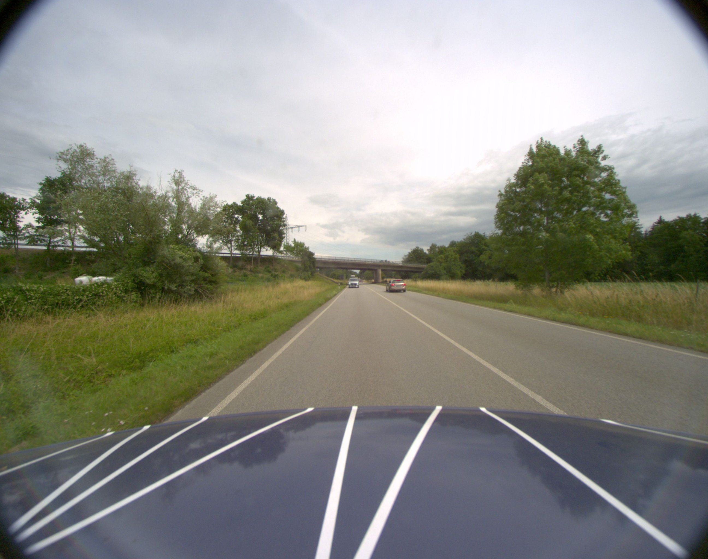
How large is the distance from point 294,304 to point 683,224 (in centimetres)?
9553

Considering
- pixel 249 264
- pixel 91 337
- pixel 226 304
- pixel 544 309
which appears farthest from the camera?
pixel 249 264

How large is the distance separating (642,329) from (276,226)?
173 feet

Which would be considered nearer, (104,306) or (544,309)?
(104,306)

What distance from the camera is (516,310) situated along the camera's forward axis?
1154 centimetres

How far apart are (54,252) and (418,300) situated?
53427mm

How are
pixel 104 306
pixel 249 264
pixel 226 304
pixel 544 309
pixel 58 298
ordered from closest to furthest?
pixel 58 298, pixel 104 306, pixel 544 309, pixel 226 304, pixel 249 264

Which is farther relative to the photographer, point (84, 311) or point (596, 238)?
point (596, 238)

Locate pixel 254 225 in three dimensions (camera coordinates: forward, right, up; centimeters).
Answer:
(5177, -2090, 1183)

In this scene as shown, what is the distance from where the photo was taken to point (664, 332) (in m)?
7.24

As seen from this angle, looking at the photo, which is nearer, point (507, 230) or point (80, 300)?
point (80, 300)

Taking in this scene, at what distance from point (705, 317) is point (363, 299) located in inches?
636

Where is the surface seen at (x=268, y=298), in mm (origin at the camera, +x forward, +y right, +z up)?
(21249, -7402, -1376)

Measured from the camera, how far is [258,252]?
158ft

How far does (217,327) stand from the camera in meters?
9.09

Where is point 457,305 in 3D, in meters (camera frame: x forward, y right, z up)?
(14.32, 5.89, -1.32)

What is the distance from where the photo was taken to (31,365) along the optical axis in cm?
509

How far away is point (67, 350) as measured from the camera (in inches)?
242

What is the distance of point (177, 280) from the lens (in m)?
12.4

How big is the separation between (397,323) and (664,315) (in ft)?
27.1

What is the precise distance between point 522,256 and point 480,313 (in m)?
8.40

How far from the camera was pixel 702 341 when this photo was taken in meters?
6.16

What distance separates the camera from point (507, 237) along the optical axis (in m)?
16.5
